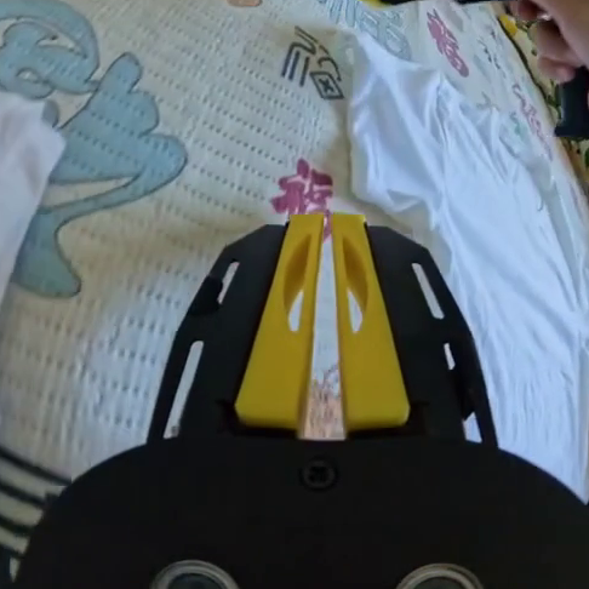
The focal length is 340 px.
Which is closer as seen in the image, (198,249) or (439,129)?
(198,249)

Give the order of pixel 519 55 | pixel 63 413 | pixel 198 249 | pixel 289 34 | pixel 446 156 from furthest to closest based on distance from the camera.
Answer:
pixel 519 55 > pixel 446 156 > pixel 289 34 > pixel 198 249 > pixel 63 413

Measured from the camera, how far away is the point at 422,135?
0.27 m

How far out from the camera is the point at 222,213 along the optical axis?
0.17 meters

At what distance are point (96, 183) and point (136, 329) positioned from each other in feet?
0.21

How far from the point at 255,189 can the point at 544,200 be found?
1.762 ft

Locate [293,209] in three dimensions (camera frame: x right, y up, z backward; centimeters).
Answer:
(-0.1, 4.8, -18.9)

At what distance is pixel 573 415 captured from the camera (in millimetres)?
394

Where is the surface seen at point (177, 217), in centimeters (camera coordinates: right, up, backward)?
(-5.5, 3.4, -15.2)

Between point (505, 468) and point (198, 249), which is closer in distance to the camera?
point (505, 468)

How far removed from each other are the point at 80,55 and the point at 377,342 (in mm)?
192

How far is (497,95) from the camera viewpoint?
0.47 m

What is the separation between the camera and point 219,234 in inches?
6.41

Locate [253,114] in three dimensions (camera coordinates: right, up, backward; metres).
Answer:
(-0.026, 0.105, -0.182)

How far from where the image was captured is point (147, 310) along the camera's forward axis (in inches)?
5.52

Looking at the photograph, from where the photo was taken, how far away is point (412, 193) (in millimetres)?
239

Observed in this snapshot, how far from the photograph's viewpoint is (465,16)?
1.739 ft

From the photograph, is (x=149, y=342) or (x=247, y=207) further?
(x=247, y=207)

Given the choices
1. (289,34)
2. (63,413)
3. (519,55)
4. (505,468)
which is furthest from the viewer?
(519,55)

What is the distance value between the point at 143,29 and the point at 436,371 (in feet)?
0.72

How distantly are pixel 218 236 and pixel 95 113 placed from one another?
0.09 m

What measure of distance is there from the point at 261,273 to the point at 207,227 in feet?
0.25

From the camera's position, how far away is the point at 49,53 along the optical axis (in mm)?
119
